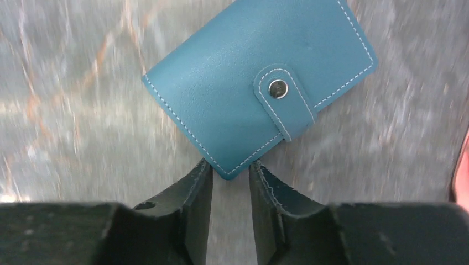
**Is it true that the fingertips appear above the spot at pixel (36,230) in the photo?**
yes

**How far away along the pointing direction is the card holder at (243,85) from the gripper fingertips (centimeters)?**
1.0

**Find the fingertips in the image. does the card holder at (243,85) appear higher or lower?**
higher

